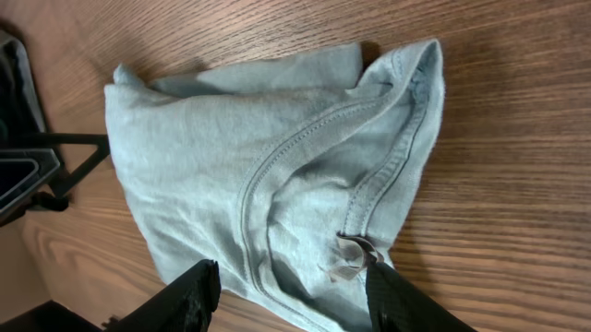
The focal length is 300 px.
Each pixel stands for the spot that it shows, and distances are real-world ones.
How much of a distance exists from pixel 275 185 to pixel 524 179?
0.386ft

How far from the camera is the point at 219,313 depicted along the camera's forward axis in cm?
31.0

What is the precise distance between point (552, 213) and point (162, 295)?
15.4 cm

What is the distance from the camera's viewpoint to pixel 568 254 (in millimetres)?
129

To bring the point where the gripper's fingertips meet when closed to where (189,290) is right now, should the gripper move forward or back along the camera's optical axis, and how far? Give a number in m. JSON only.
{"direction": "back", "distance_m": 0.023}

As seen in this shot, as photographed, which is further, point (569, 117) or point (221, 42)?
point (221, 42)

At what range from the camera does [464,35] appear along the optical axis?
0.12m

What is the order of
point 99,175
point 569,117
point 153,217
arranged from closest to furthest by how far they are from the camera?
point 569,117 → point 153,217 → point 99,175

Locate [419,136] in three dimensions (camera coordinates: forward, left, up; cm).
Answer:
(13.3, -5.6, 1.3)

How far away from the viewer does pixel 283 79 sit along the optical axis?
0.563 feet

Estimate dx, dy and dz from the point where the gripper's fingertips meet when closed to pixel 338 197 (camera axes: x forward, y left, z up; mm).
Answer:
(57, -23, 18)

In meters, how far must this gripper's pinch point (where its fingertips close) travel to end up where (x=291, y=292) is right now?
0.10

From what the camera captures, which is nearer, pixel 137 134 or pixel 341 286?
pixel 341 286

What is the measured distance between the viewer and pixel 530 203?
13.1 centimetres

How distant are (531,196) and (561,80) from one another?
4.9 cm

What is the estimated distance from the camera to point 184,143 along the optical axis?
20.1 cm

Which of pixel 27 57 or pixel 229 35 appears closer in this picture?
pixel 229 35

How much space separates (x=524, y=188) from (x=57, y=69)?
0.44m

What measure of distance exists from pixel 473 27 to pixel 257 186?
0.425 feet

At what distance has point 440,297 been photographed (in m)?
0.17

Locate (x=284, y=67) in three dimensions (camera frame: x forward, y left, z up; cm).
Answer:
(17.1, 0.4, 5.5)

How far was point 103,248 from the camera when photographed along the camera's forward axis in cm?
43.7

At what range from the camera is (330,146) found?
15.0 cm

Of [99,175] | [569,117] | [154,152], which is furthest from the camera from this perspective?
[99,175]

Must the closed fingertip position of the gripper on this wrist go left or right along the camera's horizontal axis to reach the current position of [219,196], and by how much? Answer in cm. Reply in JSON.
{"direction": "left", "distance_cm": 4.7}

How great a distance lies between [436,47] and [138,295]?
46.9 cm

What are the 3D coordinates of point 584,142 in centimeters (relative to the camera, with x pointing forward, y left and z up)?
(11.5, -11.3, 0.9)
